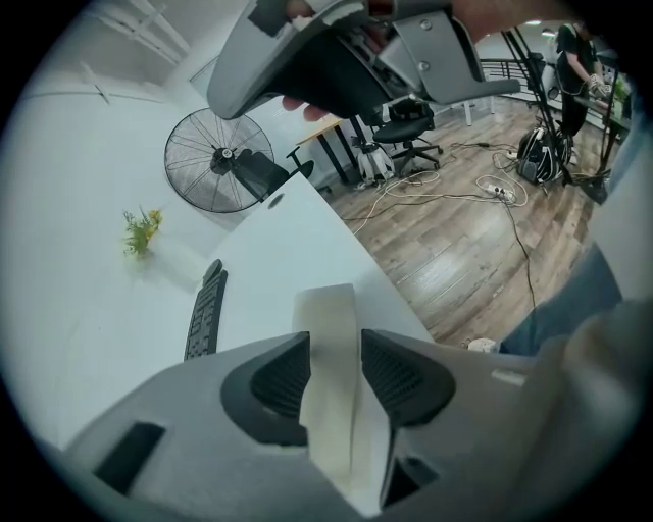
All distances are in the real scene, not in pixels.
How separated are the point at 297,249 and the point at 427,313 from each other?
772mm

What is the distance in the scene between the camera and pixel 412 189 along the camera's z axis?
1.19 meters

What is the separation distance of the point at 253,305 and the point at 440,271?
916 mm

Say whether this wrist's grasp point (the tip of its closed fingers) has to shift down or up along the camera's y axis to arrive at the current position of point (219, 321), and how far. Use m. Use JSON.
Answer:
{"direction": "down", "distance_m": 0.072}

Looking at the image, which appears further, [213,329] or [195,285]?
[195,285]

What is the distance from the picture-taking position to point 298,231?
276 millimetres

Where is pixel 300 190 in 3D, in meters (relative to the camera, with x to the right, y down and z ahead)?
(-0.078, -0.187, 0.389)

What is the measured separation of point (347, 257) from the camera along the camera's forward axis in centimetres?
18.5

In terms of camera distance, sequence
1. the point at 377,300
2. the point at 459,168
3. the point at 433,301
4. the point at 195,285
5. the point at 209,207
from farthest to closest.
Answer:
the point at 459,168, the point at 209,207, the point at 433,301, the point at 195,285, the point at 377,300

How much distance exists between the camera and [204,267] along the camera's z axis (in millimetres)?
495

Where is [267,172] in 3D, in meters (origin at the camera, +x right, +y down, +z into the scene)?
(-0.494, -0.694, 1.089)

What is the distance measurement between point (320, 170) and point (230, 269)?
2300mm

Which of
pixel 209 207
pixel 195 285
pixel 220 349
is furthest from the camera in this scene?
pixel 209 207

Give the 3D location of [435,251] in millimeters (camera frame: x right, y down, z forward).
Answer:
(641, -49, 831)

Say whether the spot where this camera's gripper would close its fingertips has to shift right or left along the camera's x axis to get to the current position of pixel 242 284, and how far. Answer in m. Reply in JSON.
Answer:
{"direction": "left", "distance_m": 0.185}

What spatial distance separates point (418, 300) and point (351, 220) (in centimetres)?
88.9

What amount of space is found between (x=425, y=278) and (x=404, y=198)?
29.54 inches

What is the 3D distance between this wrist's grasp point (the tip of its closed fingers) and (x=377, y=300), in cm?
4.8

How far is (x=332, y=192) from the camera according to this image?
187.3cm

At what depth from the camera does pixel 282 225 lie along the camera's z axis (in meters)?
0.33

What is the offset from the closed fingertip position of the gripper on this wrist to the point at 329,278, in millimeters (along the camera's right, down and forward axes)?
(-9, -30, 73)

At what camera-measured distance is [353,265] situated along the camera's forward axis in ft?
0.57

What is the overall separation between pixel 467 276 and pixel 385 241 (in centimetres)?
57.6

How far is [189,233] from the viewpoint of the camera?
606mm

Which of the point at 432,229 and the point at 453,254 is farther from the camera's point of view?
the point at 432,229

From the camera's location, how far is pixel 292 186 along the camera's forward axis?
446 millimetres

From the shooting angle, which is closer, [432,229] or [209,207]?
[209,207]
